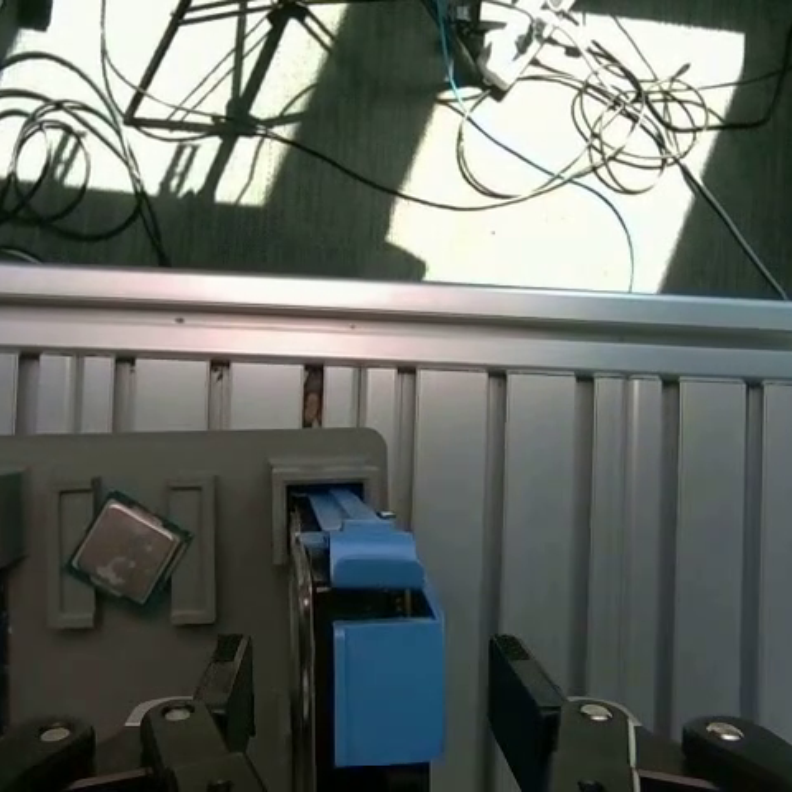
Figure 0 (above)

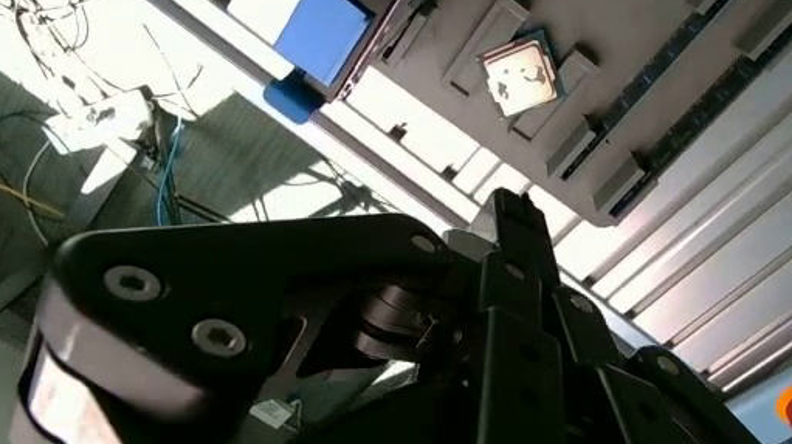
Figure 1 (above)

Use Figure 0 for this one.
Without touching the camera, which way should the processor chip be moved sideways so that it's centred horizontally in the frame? right
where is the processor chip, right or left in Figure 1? right
